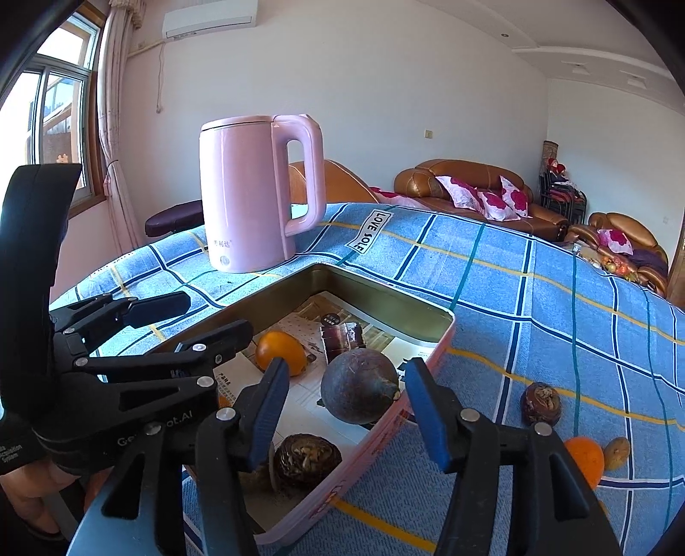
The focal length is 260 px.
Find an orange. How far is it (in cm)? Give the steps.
Pixel: (274, 344)
Edges: (256, 348), (306, 357)
Size in the image = √((306 - 256)² + (357 - 348)²) = 51 px
Physical size ≈ 3.9 cm
Depth = focal length × physical size / size in the image = 260 × 3.9 / 51 = 19.9 cm
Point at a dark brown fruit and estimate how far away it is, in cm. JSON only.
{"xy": [360, 383], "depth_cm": 14.0}
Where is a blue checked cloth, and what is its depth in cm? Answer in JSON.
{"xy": [536, 313], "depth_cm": 23.9}
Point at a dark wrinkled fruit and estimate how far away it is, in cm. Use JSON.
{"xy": [305, 458], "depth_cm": 11.2}
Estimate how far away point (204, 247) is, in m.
0.404
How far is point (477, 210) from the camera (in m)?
1.949
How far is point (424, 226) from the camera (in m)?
0.374
